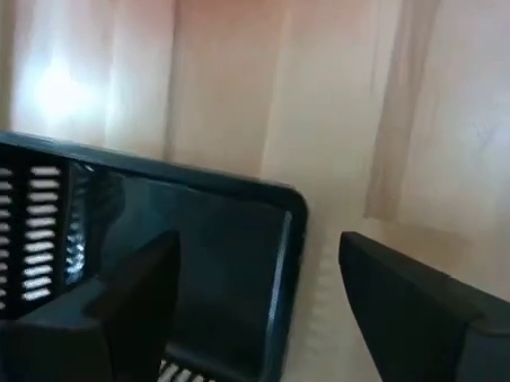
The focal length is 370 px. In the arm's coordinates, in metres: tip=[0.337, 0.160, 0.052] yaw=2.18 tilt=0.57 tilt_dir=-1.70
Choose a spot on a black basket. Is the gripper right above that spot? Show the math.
Black basket: at (64, 203)
Spot straight below the gripper: (303, 229)
Gap right in the image ≈ -0.135 m
Gap up in the image ≈ 0.011 m
Image right, in the arm's axes = (cos(yaw), sin(yaw)) = (cos(2.18), sin(2.18)) = (-0.572, 0.820)
Image up, in the arm's axes = (-sin(yaw), cos(yaw)) = (-0.820, -0.572)
Move = gap right × image right + gap up × image up = -0.135 × (-0.572, 0.820) + 0.011 × (-0.820, -0.572) = (0.068, -0.117) m
Goal = tip + move = (0.337, 0.160) + (0.068, -0.117) = (0.405, 0.043) m
Distance to move = √(0.068² + (-0.117)²) = 0.135 m
Lined up (within 0.02 m)? 0.135 ≥ 0.02, so no
